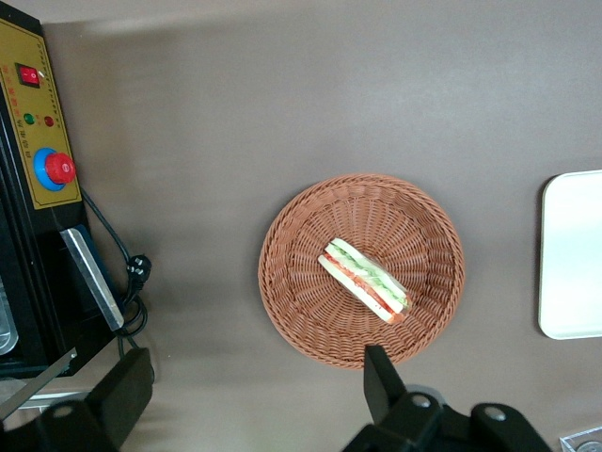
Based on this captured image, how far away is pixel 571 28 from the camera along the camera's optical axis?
1.638 ft

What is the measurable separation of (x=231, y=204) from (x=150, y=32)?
269 mm

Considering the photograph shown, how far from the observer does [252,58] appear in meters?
0.519

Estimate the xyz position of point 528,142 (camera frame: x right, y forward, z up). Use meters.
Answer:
(0.329, 0.530, 0.129)

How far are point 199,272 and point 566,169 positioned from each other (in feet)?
1.902

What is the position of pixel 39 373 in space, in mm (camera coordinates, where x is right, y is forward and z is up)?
(-335, 461, -181)

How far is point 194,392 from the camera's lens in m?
0.629

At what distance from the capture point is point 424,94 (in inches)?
20.51

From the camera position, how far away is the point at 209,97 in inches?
20.91

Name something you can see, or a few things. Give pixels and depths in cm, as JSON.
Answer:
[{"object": "red button", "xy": [59, 169], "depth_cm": 50.2}, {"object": "basket", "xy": [301, 283], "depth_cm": 57.1}]

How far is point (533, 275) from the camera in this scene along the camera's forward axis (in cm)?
57.0

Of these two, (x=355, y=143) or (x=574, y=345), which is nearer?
(x=355, y=143)

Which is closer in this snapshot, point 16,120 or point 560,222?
point 16,120

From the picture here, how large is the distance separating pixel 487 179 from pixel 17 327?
665 mm

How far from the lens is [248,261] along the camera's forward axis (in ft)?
1.897

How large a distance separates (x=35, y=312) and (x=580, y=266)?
0.771 meters

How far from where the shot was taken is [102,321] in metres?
0.572

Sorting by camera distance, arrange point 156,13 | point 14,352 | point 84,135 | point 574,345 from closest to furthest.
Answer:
point 14,352 < point 156,13 < point 84,135 < point 574,345
